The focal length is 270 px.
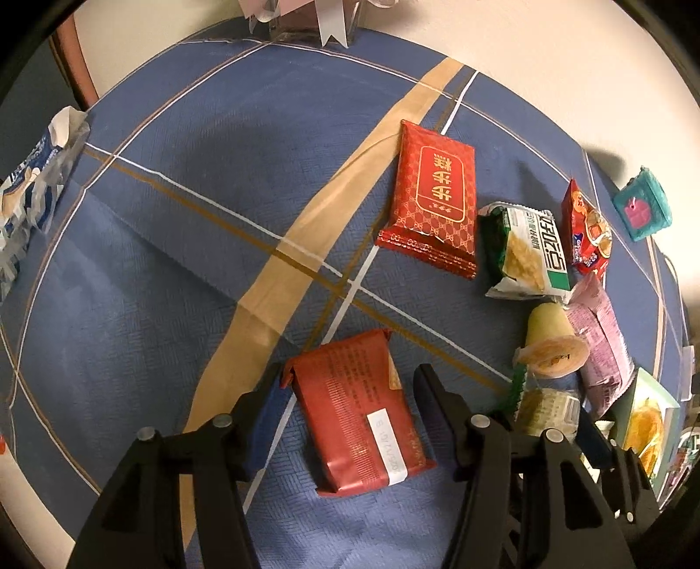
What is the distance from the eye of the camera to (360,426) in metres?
0.099

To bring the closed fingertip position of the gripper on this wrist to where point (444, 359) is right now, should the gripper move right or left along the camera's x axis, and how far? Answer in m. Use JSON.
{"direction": "right", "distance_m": 0.049}

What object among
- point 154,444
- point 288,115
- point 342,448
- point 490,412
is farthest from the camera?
point 288,115

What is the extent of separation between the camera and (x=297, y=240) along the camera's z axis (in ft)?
0.447

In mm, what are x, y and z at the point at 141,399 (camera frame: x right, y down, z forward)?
(-110, 52, 104)

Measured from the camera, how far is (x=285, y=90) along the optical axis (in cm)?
17.1

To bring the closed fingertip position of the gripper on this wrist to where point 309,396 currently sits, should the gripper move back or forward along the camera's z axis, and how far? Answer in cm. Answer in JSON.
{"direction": "back", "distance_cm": 2.9}

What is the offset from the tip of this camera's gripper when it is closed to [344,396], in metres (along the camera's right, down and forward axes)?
(-0.001, 0.003, -0.028)

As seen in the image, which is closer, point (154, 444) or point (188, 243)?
point (154, 444)

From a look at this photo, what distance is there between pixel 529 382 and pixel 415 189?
0.137 m

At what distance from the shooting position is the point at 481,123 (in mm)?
190

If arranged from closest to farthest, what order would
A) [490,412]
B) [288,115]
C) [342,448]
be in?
[342,448], [490,412], [288,115]

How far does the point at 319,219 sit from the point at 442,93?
202 millimetres

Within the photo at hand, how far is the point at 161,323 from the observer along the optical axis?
0.116 meters

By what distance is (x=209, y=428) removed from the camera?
7.1cm

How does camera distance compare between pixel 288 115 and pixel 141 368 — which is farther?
pixel 288 115

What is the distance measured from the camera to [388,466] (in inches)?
3.70

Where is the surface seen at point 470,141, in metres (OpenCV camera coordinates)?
(0.101, -0.132, 0.178)

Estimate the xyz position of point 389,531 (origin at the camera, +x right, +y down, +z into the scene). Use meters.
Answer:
(0.022, 0.123, 0.104)

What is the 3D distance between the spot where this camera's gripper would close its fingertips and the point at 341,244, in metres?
0.065

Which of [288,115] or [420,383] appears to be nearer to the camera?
[420,383]

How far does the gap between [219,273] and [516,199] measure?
210 mm

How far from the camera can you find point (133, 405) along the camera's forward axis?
0.102 metres

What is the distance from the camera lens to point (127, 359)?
0.108 m

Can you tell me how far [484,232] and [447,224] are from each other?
0.034m

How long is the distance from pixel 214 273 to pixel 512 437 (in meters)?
0.148
